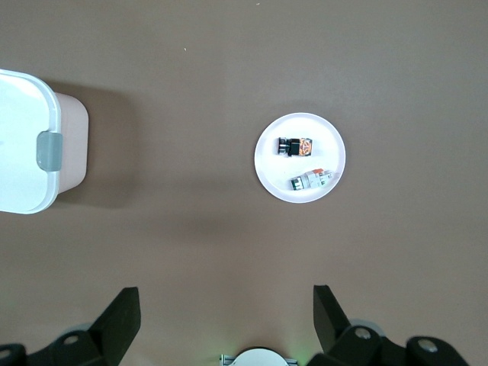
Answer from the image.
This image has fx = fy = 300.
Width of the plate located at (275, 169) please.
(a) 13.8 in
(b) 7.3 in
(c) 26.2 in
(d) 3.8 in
b
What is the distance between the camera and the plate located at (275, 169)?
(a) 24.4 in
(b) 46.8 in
a
